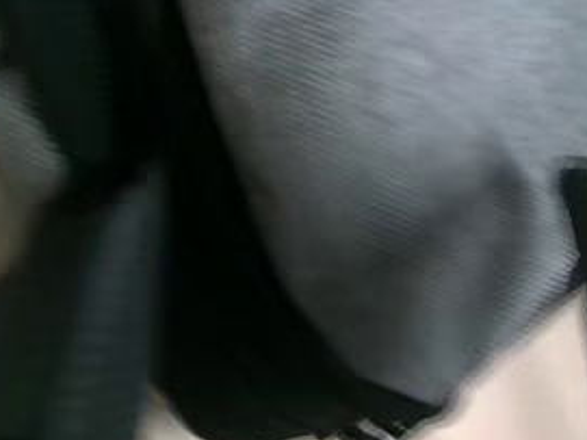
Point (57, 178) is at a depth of 9.2 cm.
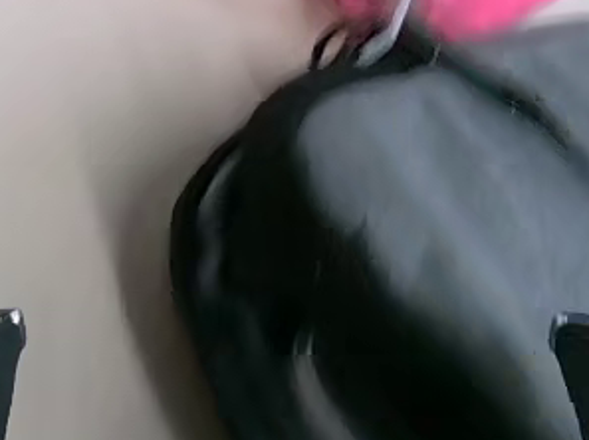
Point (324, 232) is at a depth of 13.0 cm.
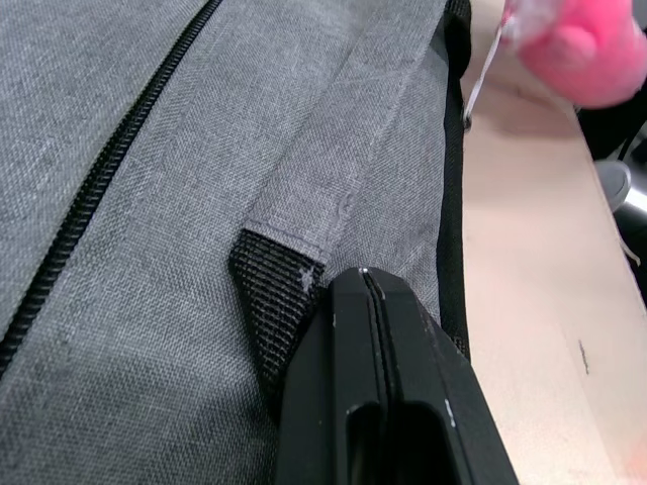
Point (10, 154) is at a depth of 7.5 cm.
